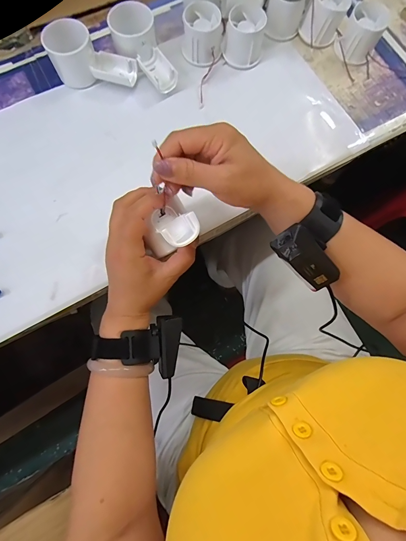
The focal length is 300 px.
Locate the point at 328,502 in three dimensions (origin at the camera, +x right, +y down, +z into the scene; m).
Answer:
(0.073, 0.135, 0.173)

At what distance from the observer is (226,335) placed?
1073 mm

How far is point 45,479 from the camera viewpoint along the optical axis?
0.434 meters

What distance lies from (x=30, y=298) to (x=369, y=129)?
49.5 centimetres

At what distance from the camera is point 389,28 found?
459 mm

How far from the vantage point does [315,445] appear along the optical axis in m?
0.201

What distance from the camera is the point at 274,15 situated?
417mm

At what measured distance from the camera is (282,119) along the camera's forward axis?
0.421 m

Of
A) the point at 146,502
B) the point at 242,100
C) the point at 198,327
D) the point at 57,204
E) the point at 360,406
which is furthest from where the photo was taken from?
the point at 198,327

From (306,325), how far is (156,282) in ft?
0.986

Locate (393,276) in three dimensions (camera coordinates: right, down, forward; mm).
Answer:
(189, 6, 295)

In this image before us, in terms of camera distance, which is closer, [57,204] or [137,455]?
[137,455]

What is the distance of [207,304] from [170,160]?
0.854 metres

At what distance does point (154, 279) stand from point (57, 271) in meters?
0.136

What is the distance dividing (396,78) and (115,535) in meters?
0.648

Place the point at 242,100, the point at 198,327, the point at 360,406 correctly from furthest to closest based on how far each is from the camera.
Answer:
the point at 198,327 → the point at 242,100 → the point at 360,406

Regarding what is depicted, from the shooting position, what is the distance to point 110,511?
0.847ft

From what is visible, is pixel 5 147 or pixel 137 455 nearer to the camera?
pixel 137 455

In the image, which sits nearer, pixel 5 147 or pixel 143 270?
pixel 143 270

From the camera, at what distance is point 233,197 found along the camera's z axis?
0.261 m

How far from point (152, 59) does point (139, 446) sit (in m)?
0.481

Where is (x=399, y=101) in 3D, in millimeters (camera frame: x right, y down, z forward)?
(281, -241, 425)

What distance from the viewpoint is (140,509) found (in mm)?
274
